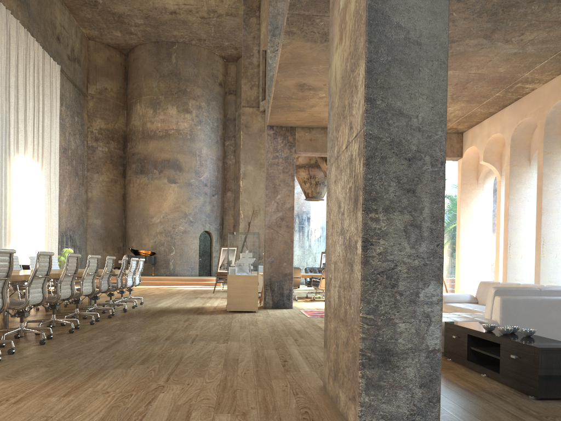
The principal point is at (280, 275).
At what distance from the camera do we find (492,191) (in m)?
30.2

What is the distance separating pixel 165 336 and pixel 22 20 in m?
15.6

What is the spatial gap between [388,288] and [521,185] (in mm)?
7340

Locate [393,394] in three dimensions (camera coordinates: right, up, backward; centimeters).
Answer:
(60, -63, -255)

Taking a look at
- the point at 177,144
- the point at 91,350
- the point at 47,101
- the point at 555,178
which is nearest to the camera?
the point at 91,350

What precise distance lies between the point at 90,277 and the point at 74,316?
2.35 feet

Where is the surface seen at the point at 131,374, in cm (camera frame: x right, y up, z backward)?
(-122, -80, -393)

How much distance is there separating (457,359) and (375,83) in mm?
2975

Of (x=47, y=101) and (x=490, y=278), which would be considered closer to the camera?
(x=47, y=101)

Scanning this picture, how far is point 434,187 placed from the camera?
8.34 ft

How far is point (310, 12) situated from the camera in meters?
5.60

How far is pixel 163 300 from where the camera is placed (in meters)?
12.0

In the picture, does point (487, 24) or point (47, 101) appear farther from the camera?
point (47, 101)

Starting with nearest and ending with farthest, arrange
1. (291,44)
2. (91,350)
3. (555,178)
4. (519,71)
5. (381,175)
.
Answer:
(381,175) < (91,350) < (291,44) < (519,71) < (555,178)

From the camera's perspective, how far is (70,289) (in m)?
6.52

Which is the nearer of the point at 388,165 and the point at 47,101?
the point at 388,165

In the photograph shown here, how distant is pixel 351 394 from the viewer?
2.69m

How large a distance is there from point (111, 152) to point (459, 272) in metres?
19.1

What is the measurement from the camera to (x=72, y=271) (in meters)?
6.40

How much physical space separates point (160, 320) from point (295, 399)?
16.2 feet

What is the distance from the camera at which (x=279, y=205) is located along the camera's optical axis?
10175mm

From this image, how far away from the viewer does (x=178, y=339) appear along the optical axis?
5.79m

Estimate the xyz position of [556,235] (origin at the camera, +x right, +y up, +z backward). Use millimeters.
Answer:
(4407, 641, -7677)
